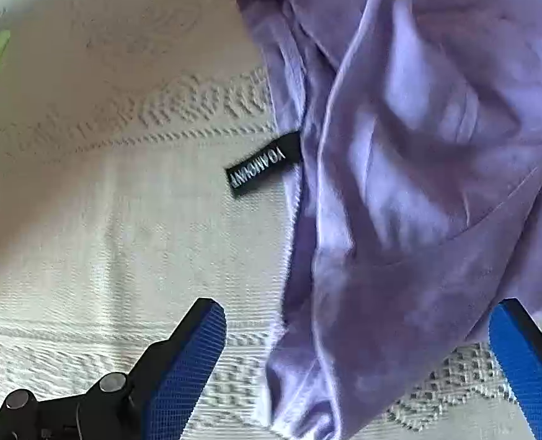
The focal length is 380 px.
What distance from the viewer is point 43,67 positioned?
7.67 inches

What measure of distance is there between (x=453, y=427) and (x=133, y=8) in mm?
271

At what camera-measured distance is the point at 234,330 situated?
0.449 feet

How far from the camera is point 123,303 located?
144mm

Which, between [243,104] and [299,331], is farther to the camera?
[243,104]

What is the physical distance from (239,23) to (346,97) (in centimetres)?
8.0

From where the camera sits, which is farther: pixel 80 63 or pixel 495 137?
pixel 80 63

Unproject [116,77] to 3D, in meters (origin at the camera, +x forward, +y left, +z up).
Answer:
(0.183, 0.085, 0.072)

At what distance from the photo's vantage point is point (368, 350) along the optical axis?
0.124m

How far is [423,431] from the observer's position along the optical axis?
4.63 inches

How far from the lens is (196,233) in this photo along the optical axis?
0.492ft

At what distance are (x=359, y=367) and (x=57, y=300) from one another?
4.99 inches

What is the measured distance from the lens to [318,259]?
141mm

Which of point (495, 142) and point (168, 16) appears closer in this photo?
point (495, 142)

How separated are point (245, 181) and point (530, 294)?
0.125 meters

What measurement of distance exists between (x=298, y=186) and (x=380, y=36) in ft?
0.276

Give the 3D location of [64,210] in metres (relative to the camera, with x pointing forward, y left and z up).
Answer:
(0.161, 0.097, 0.002)

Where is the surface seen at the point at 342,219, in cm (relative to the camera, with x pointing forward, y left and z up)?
(14.0, -2.6, 0.0)

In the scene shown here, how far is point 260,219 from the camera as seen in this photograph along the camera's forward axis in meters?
0.150

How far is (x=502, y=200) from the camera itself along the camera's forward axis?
0.137 meters

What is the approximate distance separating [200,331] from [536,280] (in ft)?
0.422
